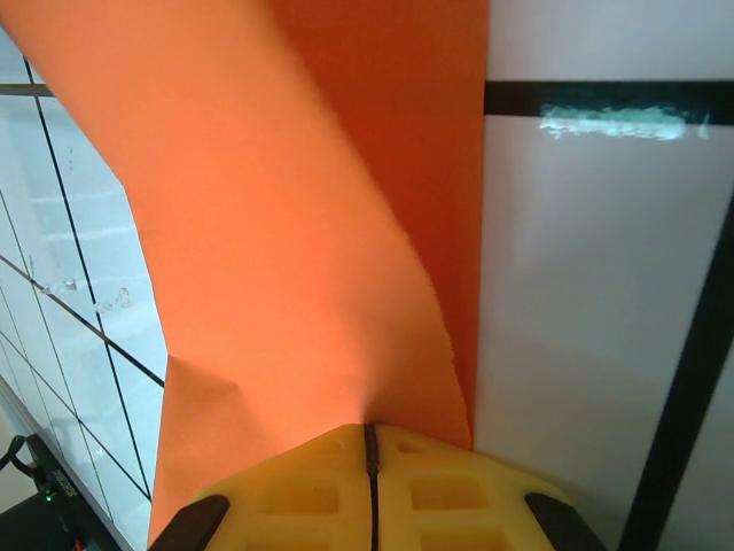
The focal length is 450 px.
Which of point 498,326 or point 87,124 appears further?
point 87,124

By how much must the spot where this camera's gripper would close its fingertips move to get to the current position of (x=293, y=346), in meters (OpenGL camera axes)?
(-0.018, 0.020, -0.006)

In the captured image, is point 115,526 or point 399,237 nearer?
point 399,237

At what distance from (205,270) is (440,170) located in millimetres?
73

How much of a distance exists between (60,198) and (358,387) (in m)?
0.15

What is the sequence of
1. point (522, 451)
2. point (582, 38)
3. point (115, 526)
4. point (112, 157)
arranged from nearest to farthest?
point (582, 38) → point (522, 451) → point (112, 157) → point (115, 526)

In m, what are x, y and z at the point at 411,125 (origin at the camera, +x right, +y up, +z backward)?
(0.006, 0.021, -0.062)

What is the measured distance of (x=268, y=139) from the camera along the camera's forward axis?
0.08m

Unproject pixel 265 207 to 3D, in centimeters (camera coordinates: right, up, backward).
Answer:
(-2.0, 1.4, -8.9)

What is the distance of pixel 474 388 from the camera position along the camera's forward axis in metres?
0.07

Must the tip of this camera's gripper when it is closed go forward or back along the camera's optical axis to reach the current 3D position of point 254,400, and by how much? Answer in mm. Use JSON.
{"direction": "forward", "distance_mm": 26}

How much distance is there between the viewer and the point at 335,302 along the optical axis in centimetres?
8.6

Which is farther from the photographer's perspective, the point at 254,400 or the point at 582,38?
the point at 254,400

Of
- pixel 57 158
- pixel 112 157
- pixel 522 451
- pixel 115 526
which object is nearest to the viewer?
pixel 522 451

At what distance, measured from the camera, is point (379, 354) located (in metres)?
0.08

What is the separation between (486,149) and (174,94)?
0.07 meters

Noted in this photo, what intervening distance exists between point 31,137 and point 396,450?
0.19 m

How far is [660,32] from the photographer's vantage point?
4.3 centimetres

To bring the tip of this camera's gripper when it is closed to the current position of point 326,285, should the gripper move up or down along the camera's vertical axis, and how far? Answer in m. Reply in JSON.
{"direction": "up", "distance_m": 0.033}

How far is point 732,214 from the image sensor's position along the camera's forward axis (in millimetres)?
44

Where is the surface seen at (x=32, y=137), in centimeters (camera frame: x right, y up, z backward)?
(-12.9, 5.5, -17.3)

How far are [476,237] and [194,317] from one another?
0.09m

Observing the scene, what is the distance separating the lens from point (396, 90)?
6.1 cm

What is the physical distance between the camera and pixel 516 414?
0.224 ft

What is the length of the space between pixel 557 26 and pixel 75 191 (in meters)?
0.17

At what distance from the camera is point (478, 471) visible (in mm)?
70

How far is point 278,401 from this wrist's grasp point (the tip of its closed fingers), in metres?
0.03
